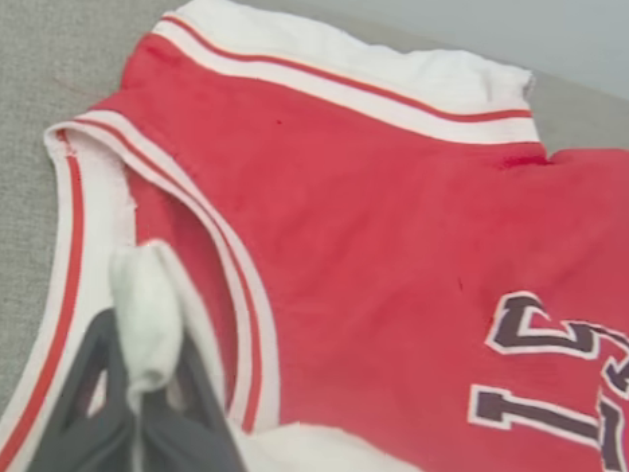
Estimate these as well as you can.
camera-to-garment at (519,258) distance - 257 mm
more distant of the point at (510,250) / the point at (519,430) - the point at (510,250)
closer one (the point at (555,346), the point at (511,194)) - the point at (555,346)
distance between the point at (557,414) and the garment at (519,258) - 60 mm
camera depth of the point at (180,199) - 207 mm
